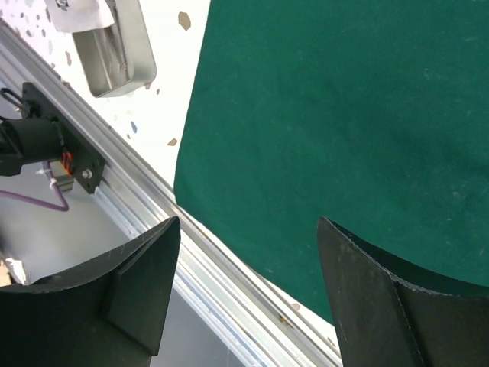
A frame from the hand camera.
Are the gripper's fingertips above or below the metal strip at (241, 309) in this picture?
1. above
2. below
1

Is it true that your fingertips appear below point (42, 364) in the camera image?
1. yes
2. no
2

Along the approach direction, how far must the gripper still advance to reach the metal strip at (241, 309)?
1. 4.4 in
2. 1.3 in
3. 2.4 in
2

